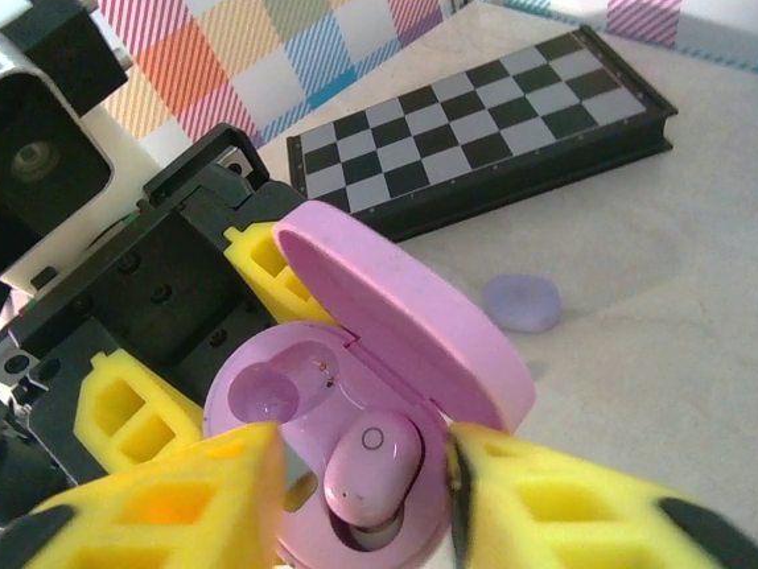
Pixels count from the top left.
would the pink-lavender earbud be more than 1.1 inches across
no
